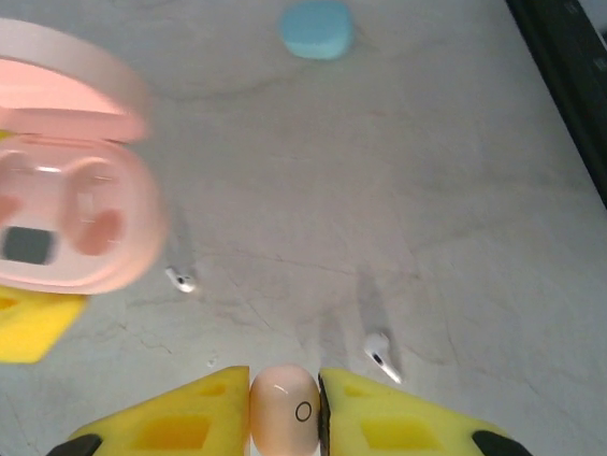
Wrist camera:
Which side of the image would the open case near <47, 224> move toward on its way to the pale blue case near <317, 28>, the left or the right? Right.
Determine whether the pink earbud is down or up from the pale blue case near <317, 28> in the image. Down.
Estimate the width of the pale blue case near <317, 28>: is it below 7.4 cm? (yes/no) Yes.
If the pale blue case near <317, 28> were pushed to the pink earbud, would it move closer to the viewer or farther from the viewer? Closer.
